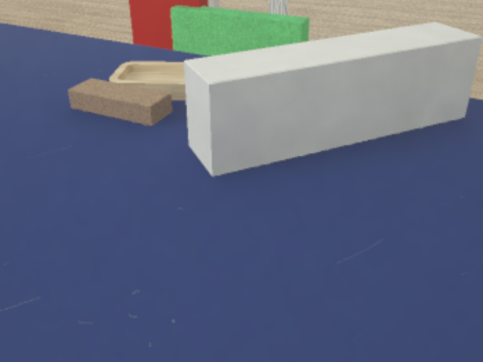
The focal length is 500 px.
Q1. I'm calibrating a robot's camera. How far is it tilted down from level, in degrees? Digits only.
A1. 33

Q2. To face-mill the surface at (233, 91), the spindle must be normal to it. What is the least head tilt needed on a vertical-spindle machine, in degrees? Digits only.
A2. 90

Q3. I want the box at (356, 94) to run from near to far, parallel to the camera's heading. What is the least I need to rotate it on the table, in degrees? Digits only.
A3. 66

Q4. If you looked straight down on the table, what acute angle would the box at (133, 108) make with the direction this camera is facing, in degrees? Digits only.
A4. 64

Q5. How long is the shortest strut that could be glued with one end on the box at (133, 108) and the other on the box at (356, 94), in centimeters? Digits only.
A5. 4

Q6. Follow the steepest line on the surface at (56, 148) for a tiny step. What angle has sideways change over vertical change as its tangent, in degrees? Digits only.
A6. 90

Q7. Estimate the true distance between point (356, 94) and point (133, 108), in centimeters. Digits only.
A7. 17

